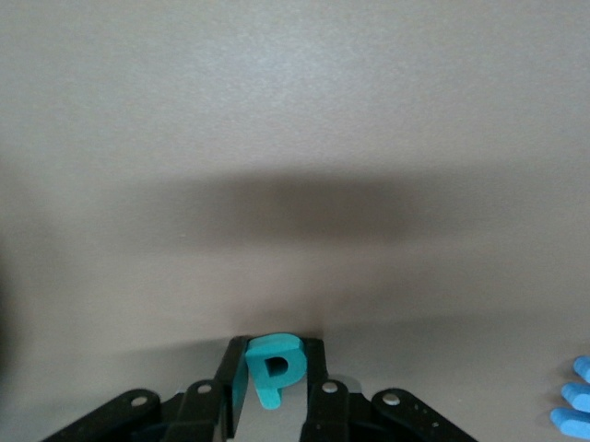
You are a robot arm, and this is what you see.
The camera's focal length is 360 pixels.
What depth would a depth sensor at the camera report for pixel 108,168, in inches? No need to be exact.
6
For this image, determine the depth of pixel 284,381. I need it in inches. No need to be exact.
6
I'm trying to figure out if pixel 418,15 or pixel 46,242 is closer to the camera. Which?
pixel 418,15
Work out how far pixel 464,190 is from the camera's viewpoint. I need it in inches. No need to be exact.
6
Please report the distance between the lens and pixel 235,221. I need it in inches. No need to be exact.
6
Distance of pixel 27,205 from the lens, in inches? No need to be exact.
6
